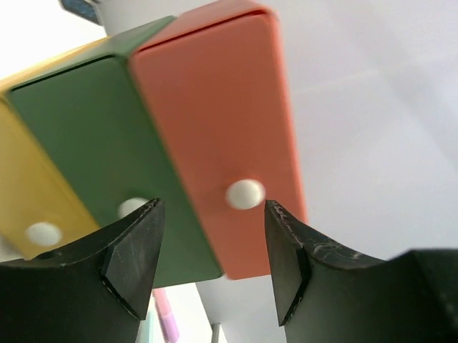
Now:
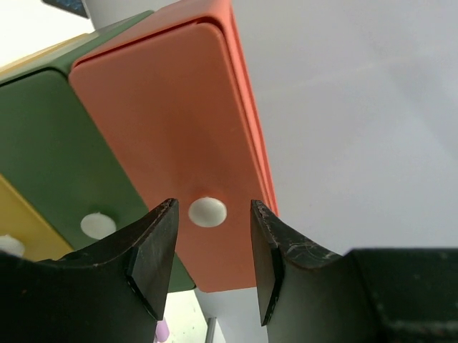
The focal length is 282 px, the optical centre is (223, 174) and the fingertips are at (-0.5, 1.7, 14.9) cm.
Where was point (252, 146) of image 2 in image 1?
[289, 132]
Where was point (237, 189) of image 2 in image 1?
[276, 171]
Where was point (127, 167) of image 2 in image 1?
[172, 151]
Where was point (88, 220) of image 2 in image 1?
[128, 204]
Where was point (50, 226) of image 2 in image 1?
[88, 213]
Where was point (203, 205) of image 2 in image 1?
[242, 187]
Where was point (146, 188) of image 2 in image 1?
[190, 171]
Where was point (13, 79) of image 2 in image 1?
[76, 66]
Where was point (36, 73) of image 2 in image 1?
[98, 60]
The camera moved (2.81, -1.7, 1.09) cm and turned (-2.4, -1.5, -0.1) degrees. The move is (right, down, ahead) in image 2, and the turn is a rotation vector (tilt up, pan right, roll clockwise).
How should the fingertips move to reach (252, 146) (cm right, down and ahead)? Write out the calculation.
Match in image 1: (289, 132)
Lens distortion: small
With the camera's turn undone = (289, 132) rotated by (2.4, 1.5, 0.1) degrees = (297, 120)
Parallax in x = 297 - 252 = 45 px
Pixels from centre = 297 - 223 = 74 px
Depth = (focal length * move right - pixels from centre * move ahead) / parallax = (282 * 2.81 - 74 * 1.09) / 45 = (792.42 - 80.66) / 45 = 711.76 / 45 = 15.8 cm
Right of the camera = (x - centre x) * depth / focal length = (252 - 223) * 15.8 / 282 = 1.6 cm
Down from the camera = (y - centre y) * depth / focal length = (146 - 174) * 15.8 / 282 = -1.6 cm
Offset = (right, down, depth) - fingertips = (1.6, -1.6, 15.8) - (-0.5, 1.7, 14.9) = (2.1, -3.3, 0.9) cm
Between the fingers? no
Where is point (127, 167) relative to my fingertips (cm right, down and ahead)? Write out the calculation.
Match in image 1: (172, 151)
Lens distortion: small
With the camera's turn undone = (172, 151) rotated by (2.4, 1.5, 0.1) degrees = (179, 139)
Parallax in x = 179 - 127 = 52 px
Pixels from centre = 179 - 223 = -44 px
Depth = (focal length * move right - pixels from centre * move ahead) / parallax = (282 * 2.81 - (-44) * 1.09) / 52 = (792.42 - (-47.96)) / 52 = 840.38 / 52 = 16.2 cm
Right of the camera = (x - centre x) * depth / focal length = (127 - 223) * 16.2 / 282 = -5.5 cm
Down from the camera = (y - centre y) * depth / focal length = (167 - 174) * 16.2 / 282 = -0.4 cm
Offset = (right, down, depth) - fingertips = (-5.5, -0.4, 16.2) - (-0.5, 1.7, 14.9) = (-5.0, -2.1, 1.3) cm
Between the fingers? no
